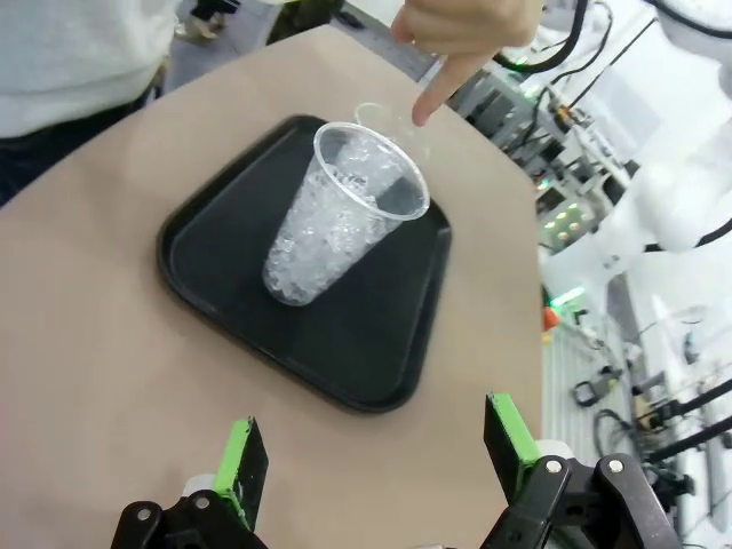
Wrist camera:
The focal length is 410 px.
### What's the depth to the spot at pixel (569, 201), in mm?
2531 millimetres

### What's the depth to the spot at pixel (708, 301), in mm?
2338 millimetres

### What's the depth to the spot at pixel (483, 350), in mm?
481 millimetres

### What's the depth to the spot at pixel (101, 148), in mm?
321 millimetres

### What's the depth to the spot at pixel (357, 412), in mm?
345 millimetres

